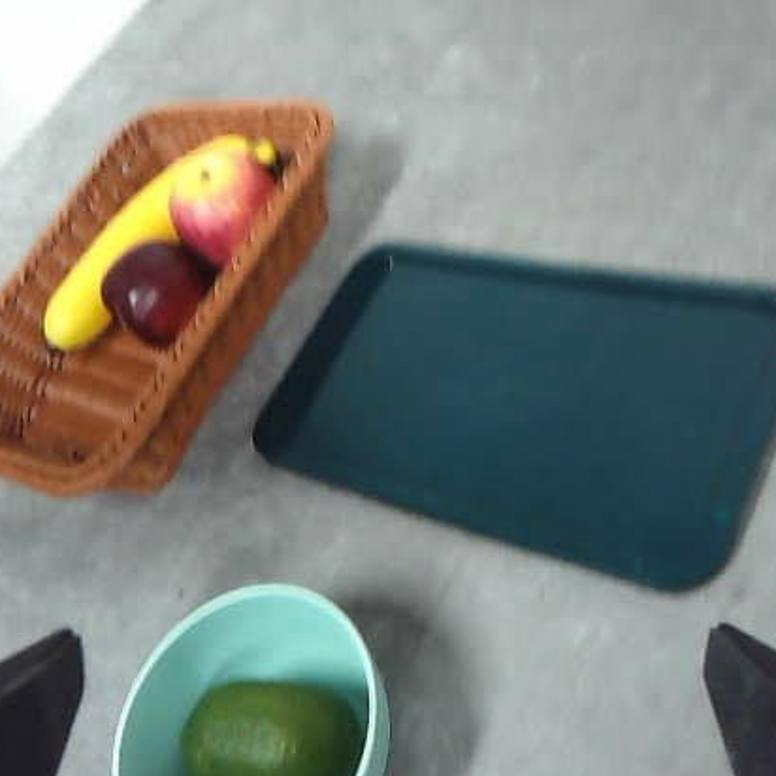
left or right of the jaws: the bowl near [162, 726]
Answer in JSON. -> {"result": "left"}
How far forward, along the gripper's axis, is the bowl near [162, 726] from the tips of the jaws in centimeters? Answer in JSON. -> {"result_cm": 19.4}
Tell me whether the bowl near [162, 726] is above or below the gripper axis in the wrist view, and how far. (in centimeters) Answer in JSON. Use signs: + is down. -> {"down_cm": 17.1}
